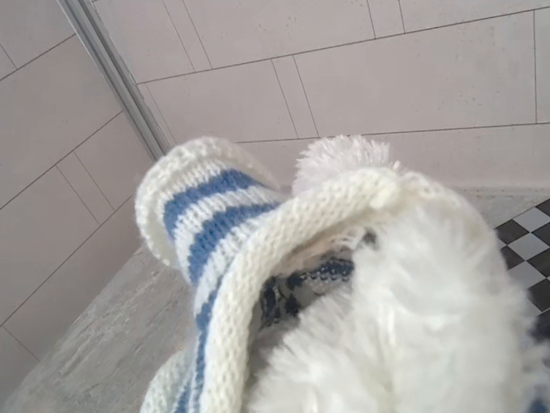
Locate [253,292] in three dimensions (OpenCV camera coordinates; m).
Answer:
(-0.004, 0.016, 0.092)

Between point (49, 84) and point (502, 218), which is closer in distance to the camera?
point (502, 218)

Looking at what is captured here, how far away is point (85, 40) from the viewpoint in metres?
0.80

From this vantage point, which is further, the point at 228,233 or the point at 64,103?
the point at 64,103

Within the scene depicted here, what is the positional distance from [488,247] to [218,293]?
0.177 ft

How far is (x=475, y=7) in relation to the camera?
50.3 centimetres

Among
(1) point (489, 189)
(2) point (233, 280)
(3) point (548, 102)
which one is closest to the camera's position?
(2) point (233, 280)

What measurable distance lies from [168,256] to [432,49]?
0.51 m

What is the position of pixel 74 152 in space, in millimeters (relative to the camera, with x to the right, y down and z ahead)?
(-331, -79, 794)

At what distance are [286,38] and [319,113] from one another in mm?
109

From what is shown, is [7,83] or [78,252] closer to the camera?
[7,83]

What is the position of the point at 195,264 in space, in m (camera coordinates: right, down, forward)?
(-0.018, 0.013, 0.108)

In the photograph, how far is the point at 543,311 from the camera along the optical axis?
1.276 ft

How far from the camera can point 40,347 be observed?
2.466ft

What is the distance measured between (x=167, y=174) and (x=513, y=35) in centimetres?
49.7

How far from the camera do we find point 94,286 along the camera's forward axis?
824 millimetres

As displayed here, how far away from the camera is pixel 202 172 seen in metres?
0.13

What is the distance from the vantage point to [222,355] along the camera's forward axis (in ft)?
0.30

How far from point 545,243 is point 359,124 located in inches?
11.88

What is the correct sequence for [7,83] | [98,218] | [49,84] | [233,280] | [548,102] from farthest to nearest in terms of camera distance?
[98,218], [49,84], [7,83], [548,102], [233,280]

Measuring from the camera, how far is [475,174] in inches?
24.30

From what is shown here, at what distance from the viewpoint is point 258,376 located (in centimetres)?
9.2

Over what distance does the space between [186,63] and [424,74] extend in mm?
381
